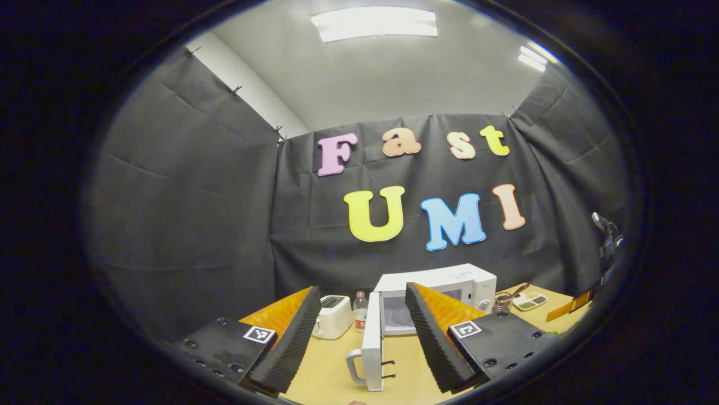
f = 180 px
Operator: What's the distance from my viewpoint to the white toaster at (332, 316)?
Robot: 54.9 cm.
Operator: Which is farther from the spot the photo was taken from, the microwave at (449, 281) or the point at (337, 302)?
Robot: The point at (337, 302).
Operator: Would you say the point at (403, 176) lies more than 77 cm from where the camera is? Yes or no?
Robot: Yes.
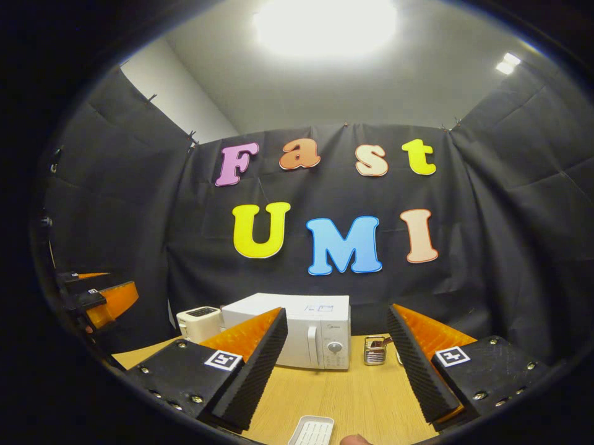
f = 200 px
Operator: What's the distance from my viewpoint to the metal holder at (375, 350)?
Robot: 46.0 cm.
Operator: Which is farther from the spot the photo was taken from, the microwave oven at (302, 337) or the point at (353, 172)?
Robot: The point at (353, 172).
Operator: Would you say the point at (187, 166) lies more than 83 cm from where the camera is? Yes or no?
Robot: Yes.
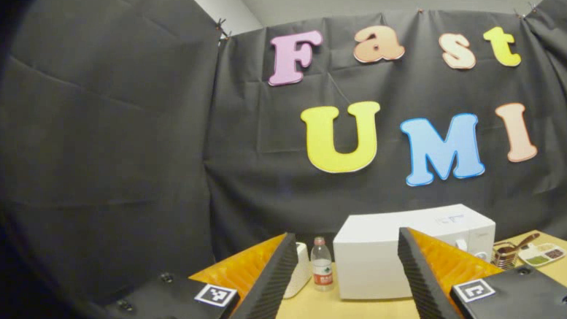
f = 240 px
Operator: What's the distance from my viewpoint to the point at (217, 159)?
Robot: 109.4 cm.
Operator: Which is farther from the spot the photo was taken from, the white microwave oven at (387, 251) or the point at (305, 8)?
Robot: The point at (305, 8).
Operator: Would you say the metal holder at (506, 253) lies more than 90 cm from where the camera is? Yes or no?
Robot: No.
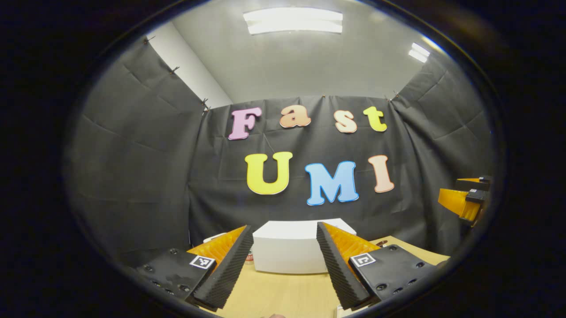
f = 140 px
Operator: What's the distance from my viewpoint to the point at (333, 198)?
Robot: 87.3 cm.
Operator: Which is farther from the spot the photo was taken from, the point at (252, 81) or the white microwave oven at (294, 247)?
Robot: The point at (252, 81).
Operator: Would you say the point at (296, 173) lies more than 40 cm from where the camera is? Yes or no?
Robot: Yes.
